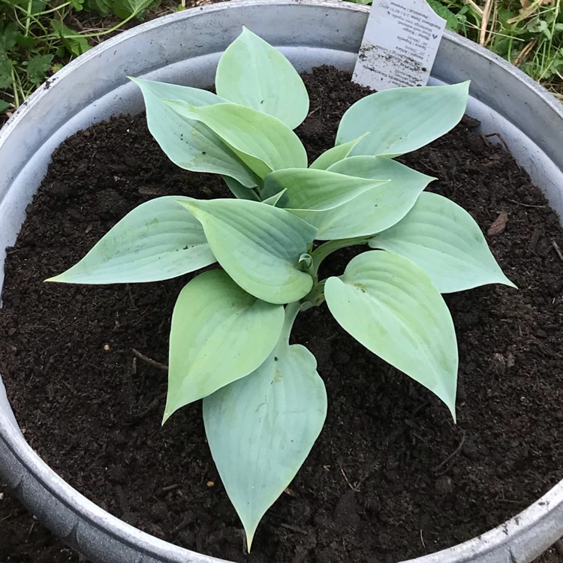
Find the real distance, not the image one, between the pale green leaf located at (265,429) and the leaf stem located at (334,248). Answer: They're about 0.169 m apart.
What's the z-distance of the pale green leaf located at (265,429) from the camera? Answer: Estimated at 0.634 m.
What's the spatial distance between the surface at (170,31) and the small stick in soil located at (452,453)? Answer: About 0.453 m.
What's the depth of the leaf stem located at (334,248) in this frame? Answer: 0.724 m, roughly.
